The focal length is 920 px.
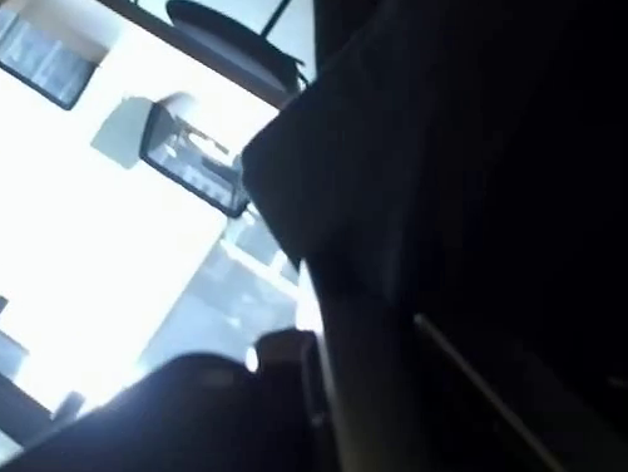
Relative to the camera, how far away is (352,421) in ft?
0.344

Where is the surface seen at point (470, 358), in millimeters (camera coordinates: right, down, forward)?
(21, 16, 130)

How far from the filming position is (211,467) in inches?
4.58

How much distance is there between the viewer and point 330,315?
14.2cm

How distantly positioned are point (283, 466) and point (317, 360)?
0.015 m

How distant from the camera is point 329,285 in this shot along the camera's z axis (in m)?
0.152

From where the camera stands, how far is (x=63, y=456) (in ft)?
0.326

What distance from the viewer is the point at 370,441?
0.331 ft

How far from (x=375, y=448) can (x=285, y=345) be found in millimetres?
41

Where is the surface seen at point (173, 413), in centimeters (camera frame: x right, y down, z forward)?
(-1.7, 2.1, 11.0)

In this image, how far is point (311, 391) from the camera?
0.387 ft

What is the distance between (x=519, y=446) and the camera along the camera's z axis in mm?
109

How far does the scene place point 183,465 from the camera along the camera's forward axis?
109 millimetres

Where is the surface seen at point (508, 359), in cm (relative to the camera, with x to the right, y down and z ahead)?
(2.5, 1.6, 12.8)
